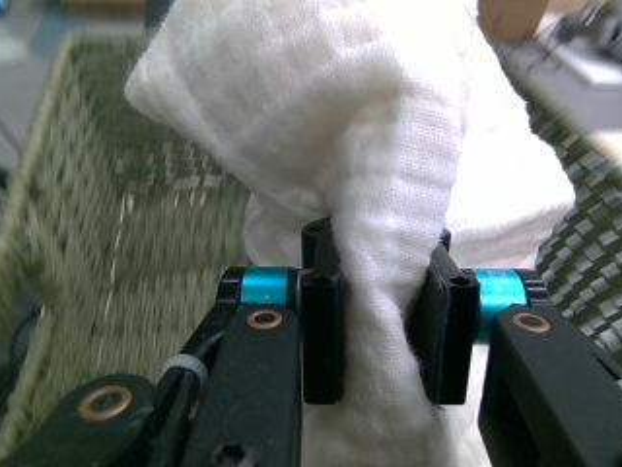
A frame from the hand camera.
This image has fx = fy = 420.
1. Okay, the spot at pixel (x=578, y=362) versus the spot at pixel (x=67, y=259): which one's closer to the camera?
the spot at pixel (x=578, y=362)
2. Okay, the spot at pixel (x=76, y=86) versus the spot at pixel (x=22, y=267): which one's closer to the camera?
the spot at pixel (x=22, y=267)
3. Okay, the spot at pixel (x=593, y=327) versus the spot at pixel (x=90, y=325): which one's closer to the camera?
the spot at pixel (x=593, y=327)
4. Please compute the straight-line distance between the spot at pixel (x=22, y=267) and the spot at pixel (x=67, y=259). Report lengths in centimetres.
4.8 centimetres
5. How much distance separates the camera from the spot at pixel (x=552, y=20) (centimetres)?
238.8 centimetres
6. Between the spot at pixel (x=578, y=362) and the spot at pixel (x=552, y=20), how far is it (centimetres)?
298.8 centimetres
